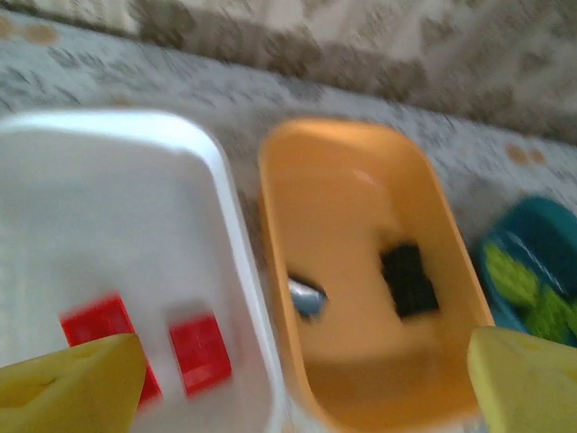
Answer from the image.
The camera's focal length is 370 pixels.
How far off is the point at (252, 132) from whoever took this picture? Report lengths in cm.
about 37.8 cm
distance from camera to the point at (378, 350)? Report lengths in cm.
about 30.9 cm
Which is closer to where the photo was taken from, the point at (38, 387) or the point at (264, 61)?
the point at (38, 387)
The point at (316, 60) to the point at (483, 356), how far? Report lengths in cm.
about 40.4 cm
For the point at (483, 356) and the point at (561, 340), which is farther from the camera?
the point at (561, 340)
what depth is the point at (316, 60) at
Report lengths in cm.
about 42.9 cm
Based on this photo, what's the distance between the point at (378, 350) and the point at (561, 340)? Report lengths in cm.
about 19.4 cm
